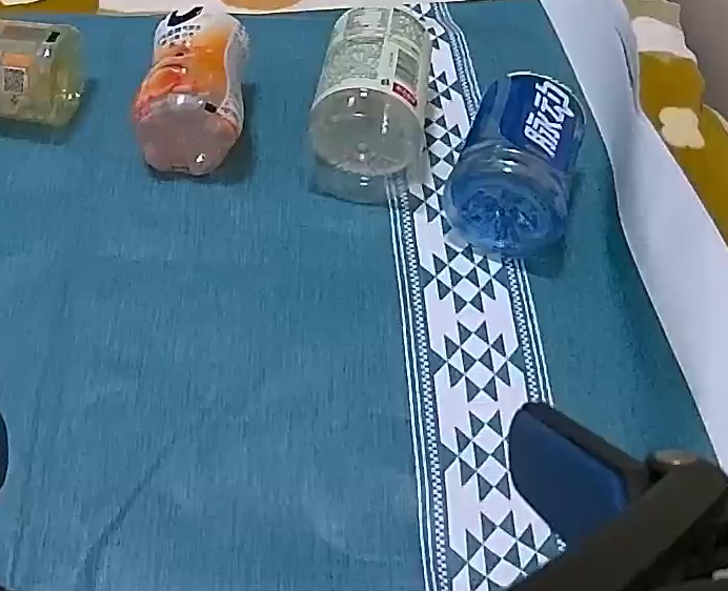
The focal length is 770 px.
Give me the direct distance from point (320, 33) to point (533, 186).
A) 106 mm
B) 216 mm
B)
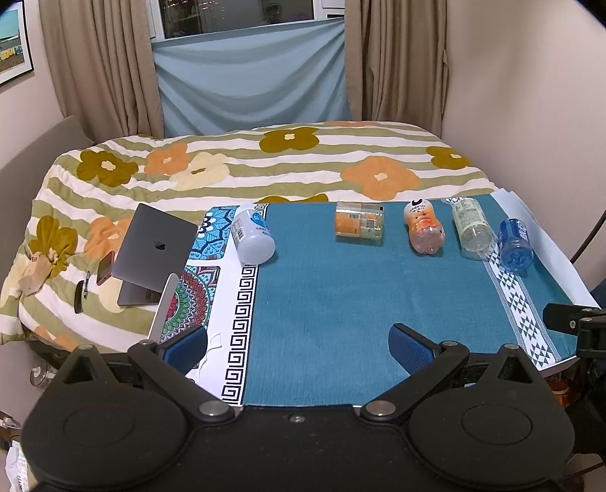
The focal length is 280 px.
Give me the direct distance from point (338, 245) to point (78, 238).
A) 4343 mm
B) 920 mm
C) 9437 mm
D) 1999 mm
B)
